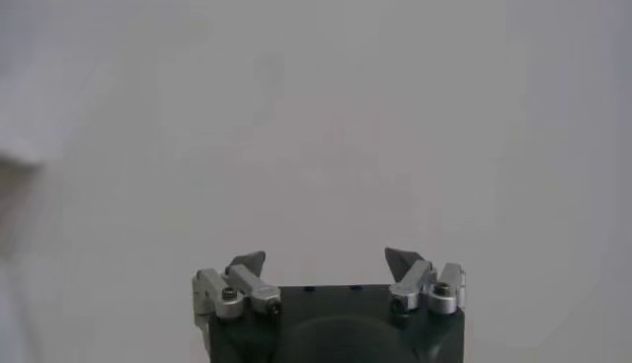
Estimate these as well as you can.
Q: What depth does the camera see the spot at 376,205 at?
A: 36.6 centimeters or so.
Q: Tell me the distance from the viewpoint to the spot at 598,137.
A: I'd say 35.3 centimeters.
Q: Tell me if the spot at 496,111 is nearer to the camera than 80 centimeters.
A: yes
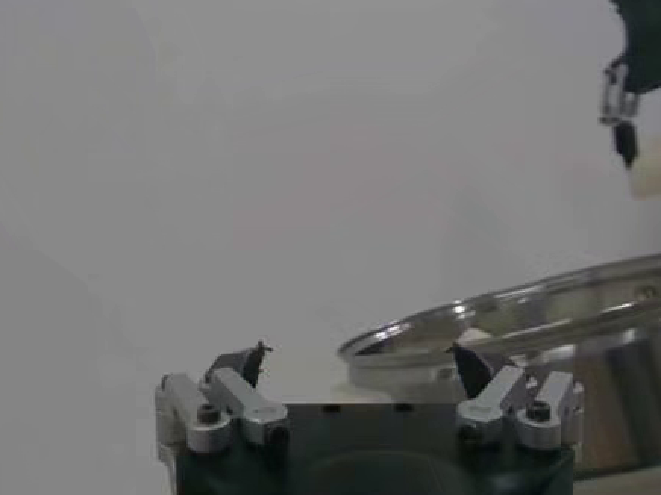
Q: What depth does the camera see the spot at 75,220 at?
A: 55.7 centimeters or so.
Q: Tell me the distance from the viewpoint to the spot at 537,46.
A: I'd say 82.2 centimeters.
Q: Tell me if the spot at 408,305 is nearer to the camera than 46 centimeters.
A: no
